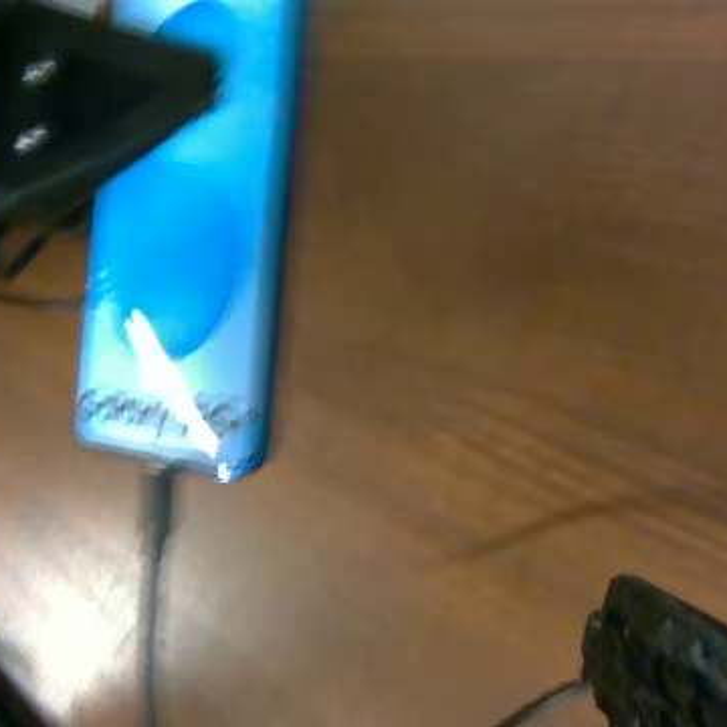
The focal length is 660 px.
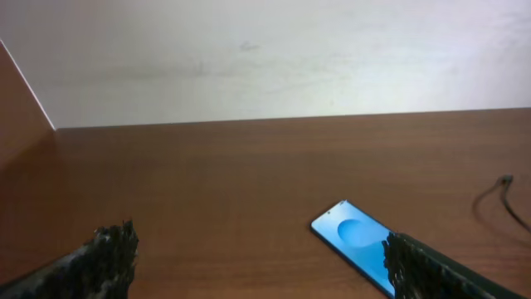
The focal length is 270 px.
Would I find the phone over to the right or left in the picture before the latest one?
left
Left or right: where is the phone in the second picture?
right
